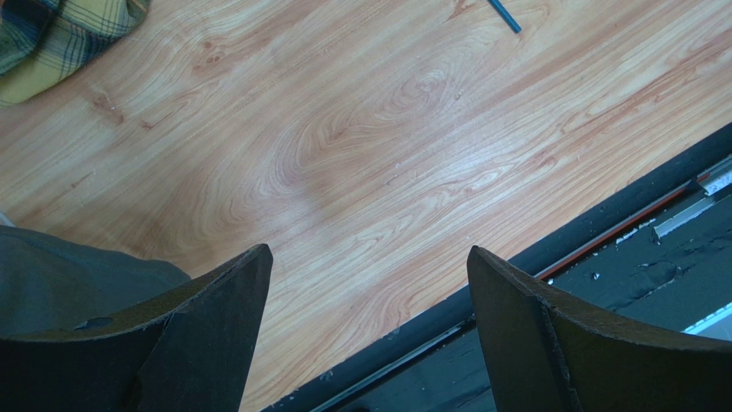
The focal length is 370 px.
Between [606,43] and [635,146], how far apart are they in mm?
90

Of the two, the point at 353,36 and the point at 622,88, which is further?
the point at 622,88

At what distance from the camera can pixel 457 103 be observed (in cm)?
30.0

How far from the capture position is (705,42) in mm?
303

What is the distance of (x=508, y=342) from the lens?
10.5 cm

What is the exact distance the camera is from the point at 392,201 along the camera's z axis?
31.3 centimetres

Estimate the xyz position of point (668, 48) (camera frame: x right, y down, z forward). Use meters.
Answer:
(0.244, -0.132, 0.302)

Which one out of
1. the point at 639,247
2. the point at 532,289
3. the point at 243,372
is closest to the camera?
the point at 532,289

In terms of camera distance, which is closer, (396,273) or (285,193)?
(285,193)

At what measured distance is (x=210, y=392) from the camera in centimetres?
9.3

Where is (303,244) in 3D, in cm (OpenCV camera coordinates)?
(-5.7, 2.9, 31.5)

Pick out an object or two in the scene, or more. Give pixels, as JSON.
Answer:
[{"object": "loose stick", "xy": [508, 16]}]

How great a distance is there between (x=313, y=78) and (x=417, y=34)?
0.088m

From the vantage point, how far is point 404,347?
1.161 feet

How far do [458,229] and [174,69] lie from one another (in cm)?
26.1

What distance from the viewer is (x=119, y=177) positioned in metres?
0.293

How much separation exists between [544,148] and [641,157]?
90mm

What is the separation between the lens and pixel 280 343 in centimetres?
33.1
